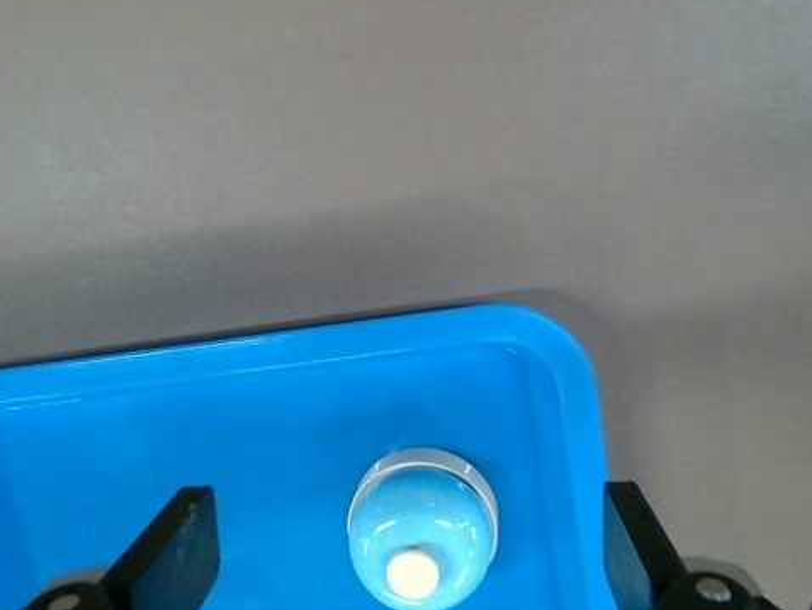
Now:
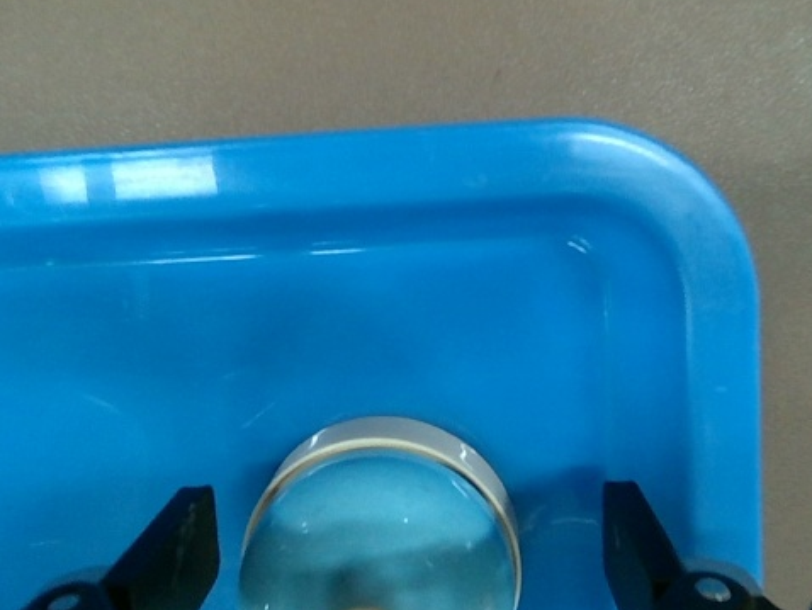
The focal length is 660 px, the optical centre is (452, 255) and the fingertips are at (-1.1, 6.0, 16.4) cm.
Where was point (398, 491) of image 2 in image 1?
[426, 490]
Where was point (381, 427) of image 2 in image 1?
[415, 454]
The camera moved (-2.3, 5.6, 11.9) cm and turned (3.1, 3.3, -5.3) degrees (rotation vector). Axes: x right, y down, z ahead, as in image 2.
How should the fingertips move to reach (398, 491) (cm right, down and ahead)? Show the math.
In image 1: (426, 490)
Lens distortion: small
With the camera's turn undone = (426, 490) rotated by (-3.1, -3.3, 5.3) degrees = (363, 527)
Parallax in y = 527 - 491 = 36 px
Pixels from centre = 527 - 255 = 272 px
Depth = (focal length × move down - pixels from centre × move ahead) / parallax = (660 × 5.6 - 272 × 11.9) / 36 = (3696 - 3236.8) / 36 = 459.2 / 36 = 12.8 cm
Right of the camera = (x - centre x) × depth / focal length = (398 - 452) × 12.8 / 660 = -1.0 cm
Down from the camera = (y - centre y) × depth / focal length = (491 - 255) × 12.8 / 660 = 4.6 cm
Offset = (right, down, depth) - fingertips = (-1.0, 4.6, 12.8) - (-1.1, 6.0, 16.4) = (0.1, -1.4, -3.6) cm
Would the fingertips close on that exact spot? maybe
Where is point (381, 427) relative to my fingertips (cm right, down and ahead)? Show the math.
In image 1: (415, 454)
Lens distortion: small
With the camera's turn undone = (415, 454) rotated by (-3.1, -3.3, 5.3) degrees = (355, 489)
Parallax in y = 489 - 427 = 62 px
Pixels from centre = 489 - 255 = 234 px
Depth = (focal length × move down - pixels from centre × move ahead) / parallax = (660 × 5.6 - 234 × 11.9) / 62 = (3696 - 2784.6) / 62 = 911.4 / 62 = 14.7 cm
Right of the camera = (x - centre x) × depth / focal length = (381 - 452) × 14.7 / 660 = -1.6 cm
Down from the camera = (y - centre y) × depth / focal length = (427 - 255) × 14.7 / 660 = 3.8 cm
Offset = (right, down, depth) - fingertips = (-1.6, 3.8, 14.7) - (-1.1, 6.0, 16.4) = (-0.5, -2.2, -1.7) cm
Would the fingertips close on that exact spot? no
